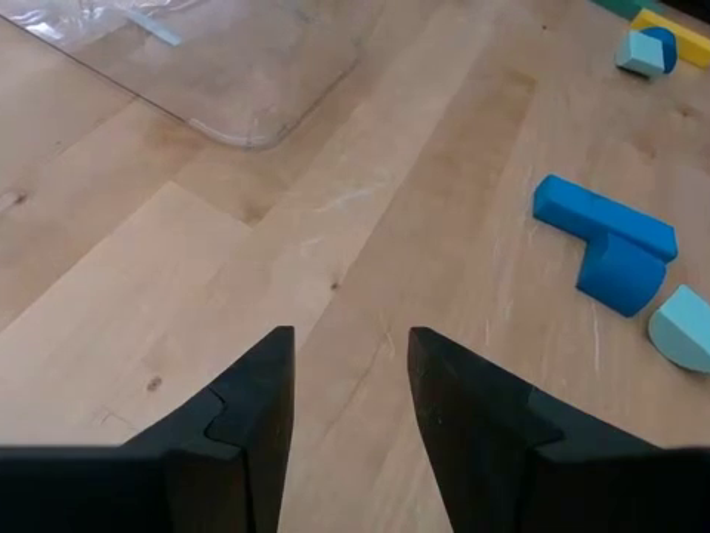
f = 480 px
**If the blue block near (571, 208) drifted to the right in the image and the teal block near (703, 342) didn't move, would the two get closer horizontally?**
yes

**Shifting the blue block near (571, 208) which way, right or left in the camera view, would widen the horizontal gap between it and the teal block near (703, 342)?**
left

